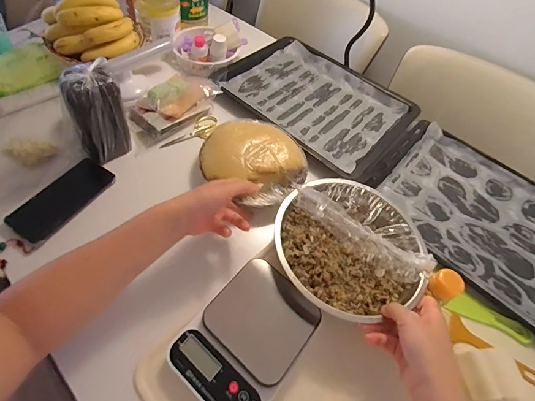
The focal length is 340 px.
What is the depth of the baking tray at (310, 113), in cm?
78.7
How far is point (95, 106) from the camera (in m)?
0.57
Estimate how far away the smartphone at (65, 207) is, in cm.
57.3
